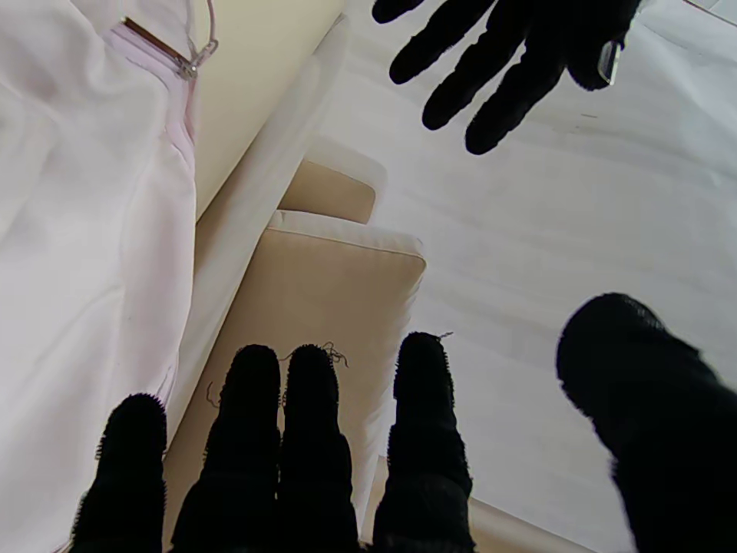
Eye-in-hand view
(1) what depth is the point at (x=527, y=123) at
Solution: ~70.5 cm
(2) Estimate depth: the point at (x=663, y=256).
Solution: ~63.8 cm
(3) camera to the point at (x=444, y=233) distance pls
Solution: ~61.3 cm
(4) How far back from the lens is the point at (x=358, y=458)?
Solution: ~45.2 cm
